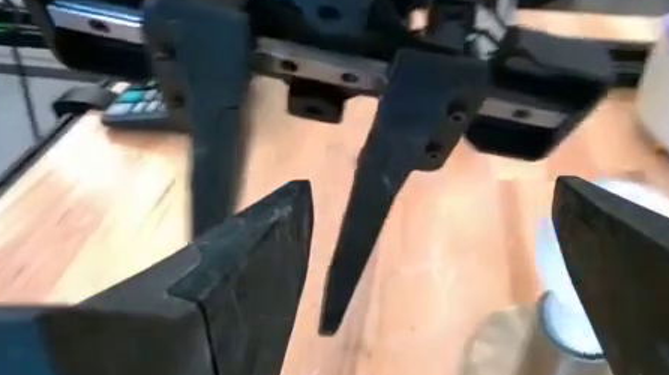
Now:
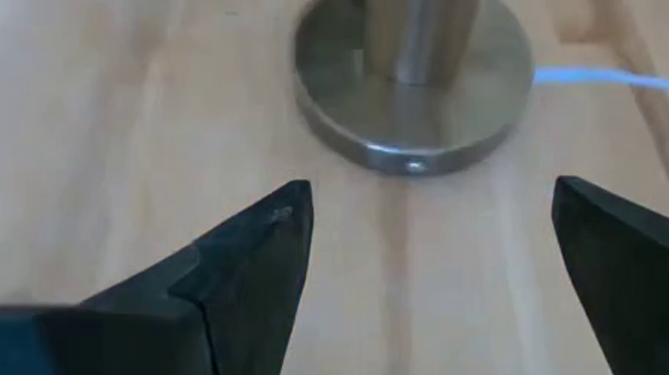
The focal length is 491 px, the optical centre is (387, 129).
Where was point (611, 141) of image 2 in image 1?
out of view
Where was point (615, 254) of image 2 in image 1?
on the gripper
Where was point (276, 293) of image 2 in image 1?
on the gripper
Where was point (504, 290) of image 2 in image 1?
out of view
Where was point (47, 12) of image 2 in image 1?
hidden
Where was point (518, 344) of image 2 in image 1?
out of view
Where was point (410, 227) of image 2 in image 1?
out of view
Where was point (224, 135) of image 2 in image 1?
out of view
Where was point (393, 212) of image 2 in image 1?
out of view
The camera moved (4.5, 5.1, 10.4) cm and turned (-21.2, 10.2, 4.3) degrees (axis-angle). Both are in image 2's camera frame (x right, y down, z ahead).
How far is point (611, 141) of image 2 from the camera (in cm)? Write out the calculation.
Match in image 1: out of view, so can't triangulate
Depth by eye ≈ 21.4 cm
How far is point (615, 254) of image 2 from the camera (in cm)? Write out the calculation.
Match in image 1: it moves with the camera, so can't triangulate
Depth by eye ≈ 8.2 cm
